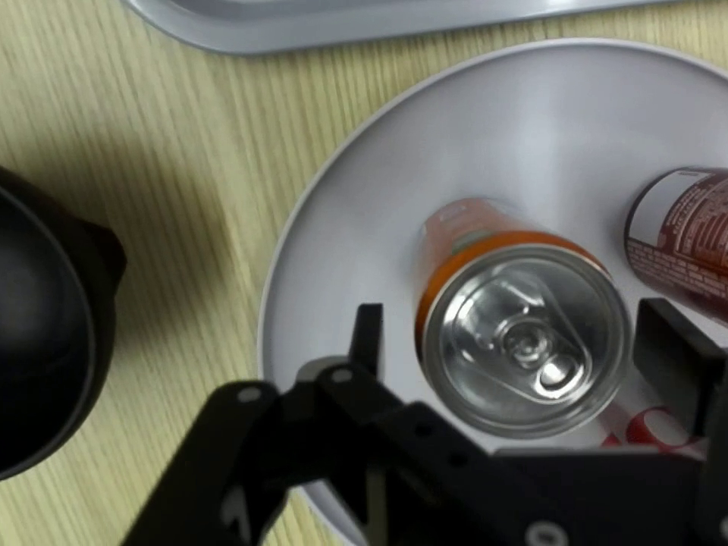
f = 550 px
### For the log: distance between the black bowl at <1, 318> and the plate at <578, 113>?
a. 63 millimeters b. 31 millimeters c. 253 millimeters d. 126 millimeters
c

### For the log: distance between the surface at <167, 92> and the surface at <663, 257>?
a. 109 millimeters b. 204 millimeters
b

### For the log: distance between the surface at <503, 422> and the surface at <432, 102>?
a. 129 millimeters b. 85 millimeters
a

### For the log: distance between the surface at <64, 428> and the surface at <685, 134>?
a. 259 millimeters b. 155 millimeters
a

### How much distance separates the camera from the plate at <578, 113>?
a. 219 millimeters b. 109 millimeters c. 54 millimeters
a

